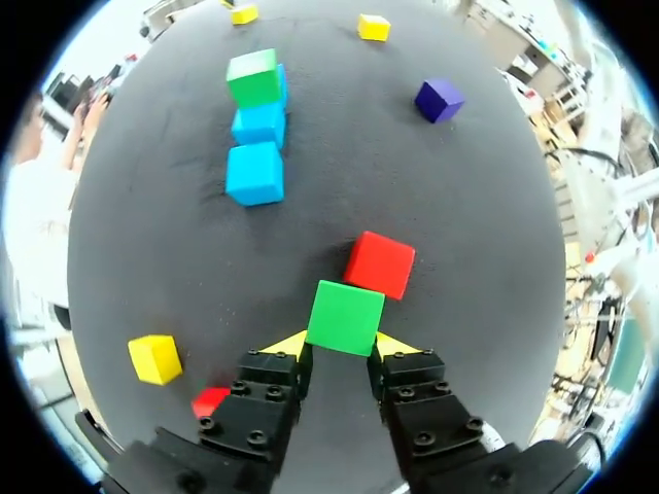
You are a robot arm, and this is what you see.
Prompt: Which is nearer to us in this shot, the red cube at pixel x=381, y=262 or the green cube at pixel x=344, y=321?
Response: the green cube

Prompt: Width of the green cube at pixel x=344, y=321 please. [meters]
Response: 0.029 m

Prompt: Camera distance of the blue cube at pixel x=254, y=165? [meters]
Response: 0.112 m

